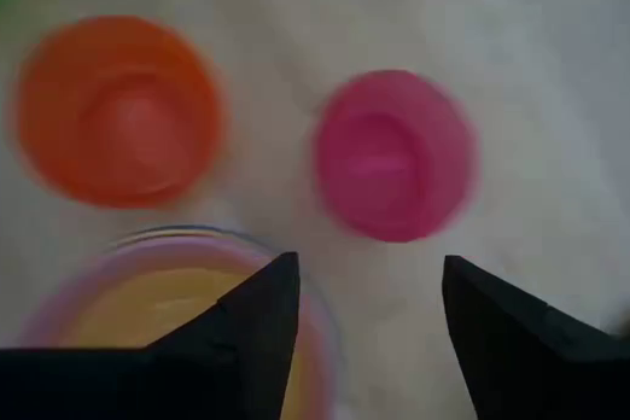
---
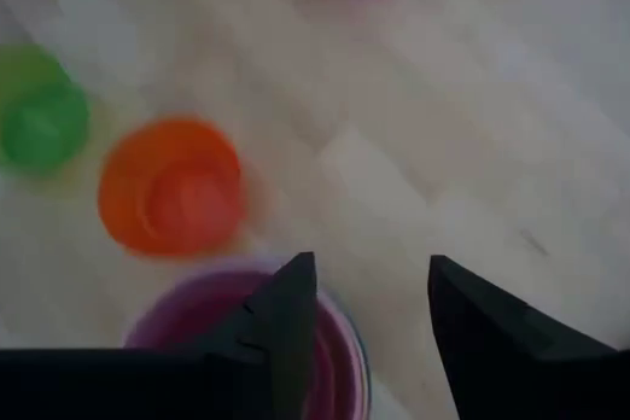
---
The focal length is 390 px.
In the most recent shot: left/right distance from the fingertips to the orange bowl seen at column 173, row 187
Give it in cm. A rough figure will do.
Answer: Left: 16 centimeters.
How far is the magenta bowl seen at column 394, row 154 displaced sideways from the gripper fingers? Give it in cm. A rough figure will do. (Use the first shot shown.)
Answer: Right: 4 centimeters.
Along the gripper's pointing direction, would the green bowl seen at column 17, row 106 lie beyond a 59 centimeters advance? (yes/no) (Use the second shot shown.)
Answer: No.
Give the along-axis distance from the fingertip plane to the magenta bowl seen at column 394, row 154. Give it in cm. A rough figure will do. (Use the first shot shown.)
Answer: ~21 centimeters.
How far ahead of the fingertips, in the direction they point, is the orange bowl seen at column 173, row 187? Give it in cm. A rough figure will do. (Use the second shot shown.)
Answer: ~24 centimeters.
